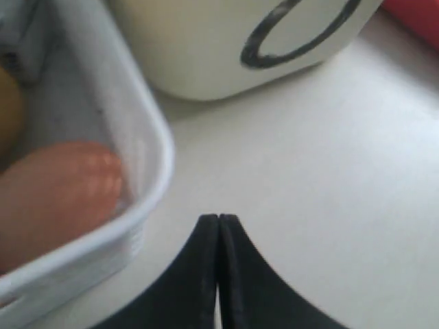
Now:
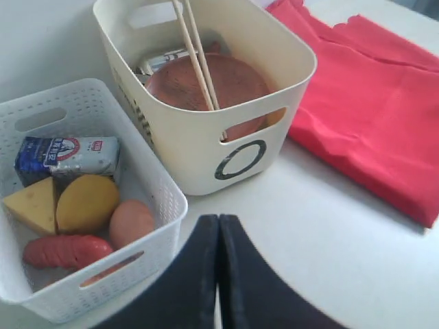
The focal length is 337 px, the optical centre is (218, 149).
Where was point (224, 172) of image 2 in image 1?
[262, 50]
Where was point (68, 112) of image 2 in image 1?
out of view
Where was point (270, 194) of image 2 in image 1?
[340, 106]
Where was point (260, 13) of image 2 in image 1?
out of view
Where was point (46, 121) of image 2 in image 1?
out of view
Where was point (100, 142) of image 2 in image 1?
out of view
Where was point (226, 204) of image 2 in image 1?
[256, 119]
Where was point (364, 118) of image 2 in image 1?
out of view
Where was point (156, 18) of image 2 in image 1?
out of view
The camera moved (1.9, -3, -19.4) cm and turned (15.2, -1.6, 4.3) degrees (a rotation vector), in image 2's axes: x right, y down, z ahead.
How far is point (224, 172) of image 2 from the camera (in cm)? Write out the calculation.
Match in image 1: (262, 50)
Lens distortion: small
Corrected for the turn = (262, 50) rotated by (-15.2, 1.6, -4.3) degrees = (266, 139)
Parallax in x = 266 - 224 = 42 px
Pixels from centre = 266 - 218 = 48 px
Depth = (focal length × move right - pixels from centre × move ahead) / parallax = (337 × 1.9 - 48 × (-19.4)) / 42 = (640.3 - (-931.2)) / 42 = 1571.5 / 42 = 37.4 cm
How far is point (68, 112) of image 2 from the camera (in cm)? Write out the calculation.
Match in image 1: out of view, so can't triangulate
Depth ≈ 38.6 cm
